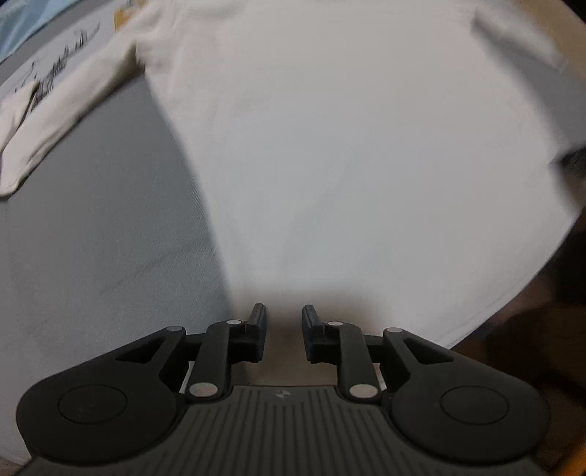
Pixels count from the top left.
The distance between the lens and the white long-sleeved shirt at (348,147) is 0.177 m.
The camera sees the spot at pixel (401,161) at a depth of 0.176 m.
Of the pair the spot at pixel (278,47) and the spot at pixel (352,194), the one farther out is the spot at pixel (278,47).
From where the picture was taken, the spot at pixel (403,130) is about 0.182 m away.
The spot at pixel (273,159) has a depth from the camera of 0.174 m.
The camera sees the spot at pixel (90,260) at a depth of 0.158 m.
The distance between the lens and the spot at pixel (79,151) is 0.178 m.
